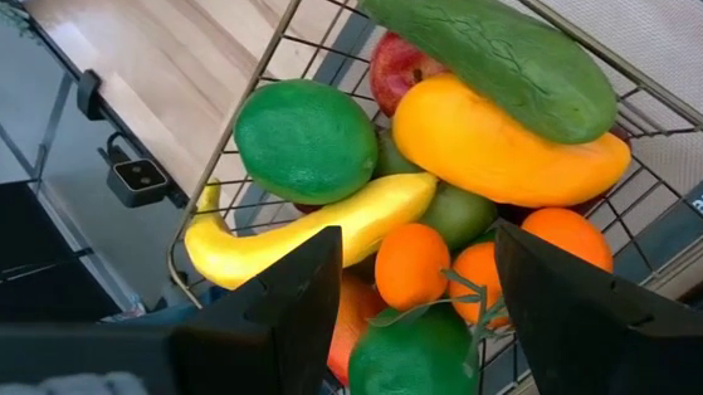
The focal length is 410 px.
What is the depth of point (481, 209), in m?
0.222
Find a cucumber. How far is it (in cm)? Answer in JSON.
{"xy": [516, 59], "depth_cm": 16.0}
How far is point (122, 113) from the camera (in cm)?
49.0
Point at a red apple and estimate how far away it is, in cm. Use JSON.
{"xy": [400, 67], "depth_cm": 24.9}
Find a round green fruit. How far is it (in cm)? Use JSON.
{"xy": [306, 141], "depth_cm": 20.9}
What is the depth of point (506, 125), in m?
0.182
